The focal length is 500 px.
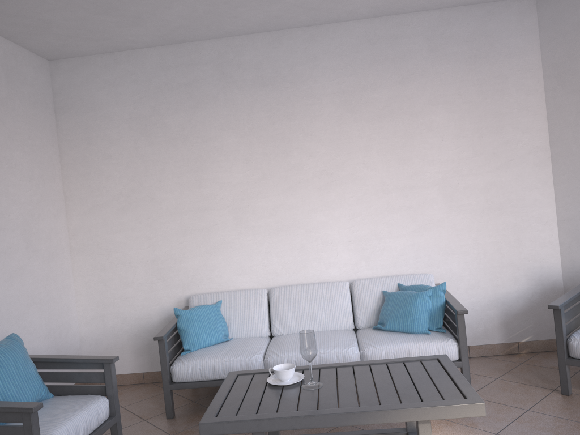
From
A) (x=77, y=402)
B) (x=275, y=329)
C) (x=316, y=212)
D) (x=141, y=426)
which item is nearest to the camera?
(x=77, y=402)

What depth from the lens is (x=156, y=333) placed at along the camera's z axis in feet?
14.4

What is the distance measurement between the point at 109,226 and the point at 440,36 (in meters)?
3.24

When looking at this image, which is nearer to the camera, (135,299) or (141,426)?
(141,426)

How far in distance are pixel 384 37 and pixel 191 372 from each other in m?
3.05

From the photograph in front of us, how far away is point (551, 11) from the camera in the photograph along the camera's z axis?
4.00 metres

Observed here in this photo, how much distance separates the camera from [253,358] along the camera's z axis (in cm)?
352

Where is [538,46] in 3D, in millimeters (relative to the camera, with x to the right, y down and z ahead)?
(2021, -1389, 4087)

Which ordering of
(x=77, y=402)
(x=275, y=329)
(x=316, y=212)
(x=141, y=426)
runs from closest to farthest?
(x=77, y=402) < (x=141, y=426) < (x=275, y=329) < (x=316, y=212)

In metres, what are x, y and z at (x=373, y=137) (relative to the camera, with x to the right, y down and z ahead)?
(0.70, -0.67, 4.20)

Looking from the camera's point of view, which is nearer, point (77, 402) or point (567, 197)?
point (77, 402)

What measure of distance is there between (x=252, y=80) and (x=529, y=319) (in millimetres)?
3047

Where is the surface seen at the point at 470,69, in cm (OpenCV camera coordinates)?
(148, -122, 413)

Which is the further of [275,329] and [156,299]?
[156,299]

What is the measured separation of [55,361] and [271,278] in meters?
1.79

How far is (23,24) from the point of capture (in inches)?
141

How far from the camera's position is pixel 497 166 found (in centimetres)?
413

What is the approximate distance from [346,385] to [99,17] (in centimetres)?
302

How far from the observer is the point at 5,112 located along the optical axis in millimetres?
3716

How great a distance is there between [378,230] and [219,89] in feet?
5.92

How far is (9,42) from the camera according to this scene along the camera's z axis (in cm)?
386

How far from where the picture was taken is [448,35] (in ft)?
13.6

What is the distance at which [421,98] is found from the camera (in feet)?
13.7
